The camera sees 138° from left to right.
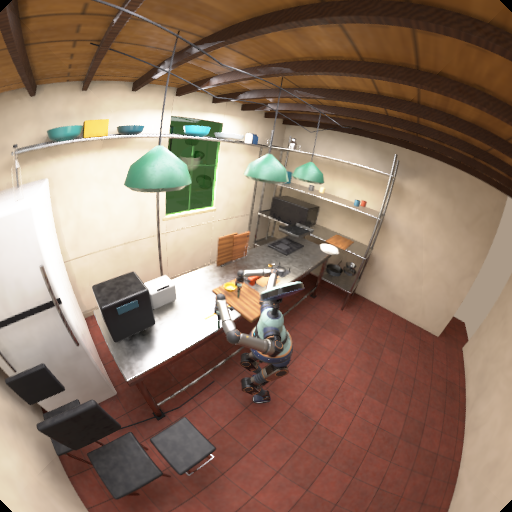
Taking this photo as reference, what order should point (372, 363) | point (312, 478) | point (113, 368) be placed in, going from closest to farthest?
point (312, 478)
point (113, 368)
point (372, 363)

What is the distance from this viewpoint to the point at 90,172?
1.737 meters

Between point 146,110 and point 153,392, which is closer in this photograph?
point 153,392

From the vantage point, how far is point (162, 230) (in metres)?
2.861

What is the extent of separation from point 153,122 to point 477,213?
15.922 ft

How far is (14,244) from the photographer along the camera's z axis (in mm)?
601

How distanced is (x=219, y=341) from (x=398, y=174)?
147.00 inches

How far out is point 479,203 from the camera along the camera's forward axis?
194.7cm

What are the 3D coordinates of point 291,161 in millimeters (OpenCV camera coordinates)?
(731, -1946, 4058)

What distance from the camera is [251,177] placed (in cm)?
181.7

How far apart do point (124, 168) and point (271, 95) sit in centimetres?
188.8

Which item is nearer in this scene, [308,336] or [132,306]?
[132,306]

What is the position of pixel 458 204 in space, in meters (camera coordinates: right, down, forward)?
(3.216, -0.818, 2.226)

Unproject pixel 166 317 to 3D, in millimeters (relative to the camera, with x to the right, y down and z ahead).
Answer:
(-731, 503, 1589)

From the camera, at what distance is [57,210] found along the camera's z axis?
1.581m

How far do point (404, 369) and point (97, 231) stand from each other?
4.541 metres

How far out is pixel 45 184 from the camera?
3.640 ft

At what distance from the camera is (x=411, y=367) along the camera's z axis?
2.289 m

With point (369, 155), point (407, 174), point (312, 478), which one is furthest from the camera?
point (369, 155)

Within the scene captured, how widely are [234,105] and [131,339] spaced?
3.366 meters

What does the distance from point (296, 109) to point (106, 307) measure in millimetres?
2987

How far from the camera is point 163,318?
157.2 cm

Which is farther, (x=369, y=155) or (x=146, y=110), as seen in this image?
(x=369, y=155)
